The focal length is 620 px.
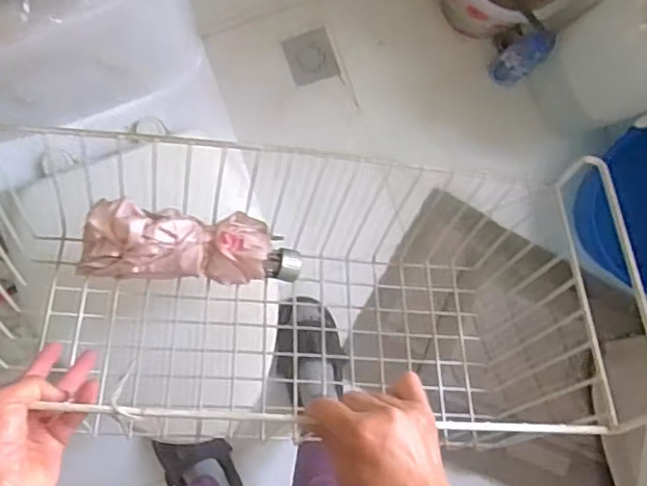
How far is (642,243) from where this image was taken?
52.86 inches

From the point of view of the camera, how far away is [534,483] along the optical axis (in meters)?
1.406

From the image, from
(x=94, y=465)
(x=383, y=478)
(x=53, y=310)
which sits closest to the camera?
(x=383, y=478)

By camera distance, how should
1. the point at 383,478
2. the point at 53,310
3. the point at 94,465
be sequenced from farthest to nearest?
the point at 94,465 > the point at 53,310 > the point at 383,478

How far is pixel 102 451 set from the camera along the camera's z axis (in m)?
1.259

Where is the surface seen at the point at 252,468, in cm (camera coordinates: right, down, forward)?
(-15.4, 48.6, 130.4)

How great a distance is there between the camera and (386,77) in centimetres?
137.5

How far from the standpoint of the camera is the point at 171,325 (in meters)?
0.700

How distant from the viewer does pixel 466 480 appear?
134.8cm

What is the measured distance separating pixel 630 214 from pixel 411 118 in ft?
1.653

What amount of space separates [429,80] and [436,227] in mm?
387

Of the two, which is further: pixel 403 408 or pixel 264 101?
pixel 264 101

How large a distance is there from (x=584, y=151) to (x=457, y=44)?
36.4cm

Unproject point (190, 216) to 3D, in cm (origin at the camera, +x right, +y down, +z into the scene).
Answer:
(-15.1, -2.8, 70.0)

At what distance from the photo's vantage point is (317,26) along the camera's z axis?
134.1 cm

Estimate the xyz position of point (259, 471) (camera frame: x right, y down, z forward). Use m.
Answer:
(-0.138, 0.492, 1.301)

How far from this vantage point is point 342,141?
136.7cm

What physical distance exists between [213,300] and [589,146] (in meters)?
1.008

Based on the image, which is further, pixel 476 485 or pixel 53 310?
pixel 476 485

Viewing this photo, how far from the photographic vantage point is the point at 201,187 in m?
0.672

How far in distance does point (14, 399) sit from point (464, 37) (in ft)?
3.915

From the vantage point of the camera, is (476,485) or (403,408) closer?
(403,408)

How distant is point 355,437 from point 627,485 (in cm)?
115.6
